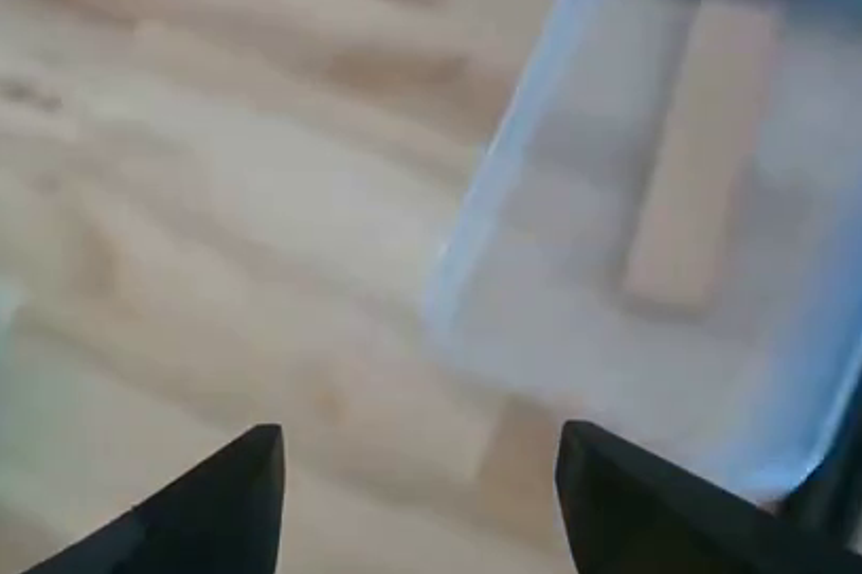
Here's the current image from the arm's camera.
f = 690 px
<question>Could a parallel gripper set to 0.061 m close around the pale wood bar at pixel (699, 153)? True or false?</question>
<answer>true</answer>
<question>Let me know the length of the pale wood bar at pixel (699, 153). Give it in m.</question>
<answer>0.126</answer>
